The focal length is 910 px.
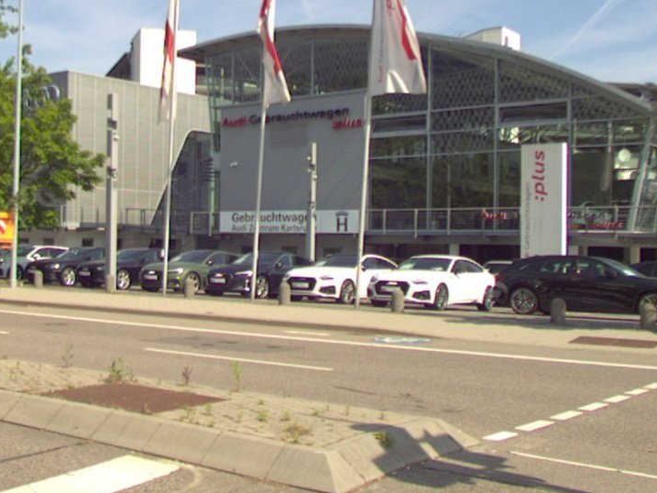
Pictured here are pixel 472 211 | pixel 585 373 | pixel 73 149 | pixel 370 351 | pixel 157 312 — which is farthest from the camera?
pixel 472 211

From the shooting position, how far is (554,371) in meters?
12.0

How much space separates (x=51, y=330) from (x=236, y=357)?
5.17 meters

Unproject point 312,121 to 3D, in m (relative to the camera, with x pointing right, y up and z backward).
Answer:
(-0.90, 5.79, -43.85)

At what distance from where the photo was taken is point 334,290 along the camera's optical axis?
2384 centimetres

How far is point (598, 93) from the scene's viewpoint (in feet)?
121

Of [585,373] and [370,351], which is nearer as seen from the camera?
[585,373]

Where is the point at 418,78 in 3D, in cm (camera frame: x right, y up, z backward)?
(189, 360, -2052)

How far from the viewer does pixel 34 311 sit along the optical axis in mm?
20973

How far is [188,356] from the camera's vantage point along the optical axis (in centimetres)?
1200

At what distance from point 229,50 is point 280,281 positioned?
25.1 meters

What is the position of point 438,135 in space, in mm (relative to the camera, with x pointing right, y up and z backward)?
(4560, 4662, -40437)

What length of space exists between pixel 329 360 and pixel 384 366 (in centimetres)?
73

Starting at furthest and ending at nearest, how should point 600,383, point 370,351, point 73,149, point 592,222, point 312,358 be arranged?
point 592,222, point 73,149, point 370,351, point 312,358, point 600,383

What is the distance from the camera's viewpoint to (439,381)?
1020 cm

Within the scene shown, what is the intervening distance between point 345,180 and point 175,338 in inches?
1124

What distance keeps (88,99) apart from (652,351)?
152 feet

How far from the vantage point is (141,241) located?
59.4 meters

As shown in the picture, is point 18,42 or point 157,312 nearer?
point 157,312

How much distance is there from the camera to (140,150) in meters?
59.0

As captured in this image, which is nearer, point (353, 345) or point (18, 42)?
point (353, 345)

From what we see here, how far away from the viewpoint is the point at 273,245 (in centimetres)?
4513

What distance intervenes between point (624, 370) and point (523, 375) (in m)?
1.80
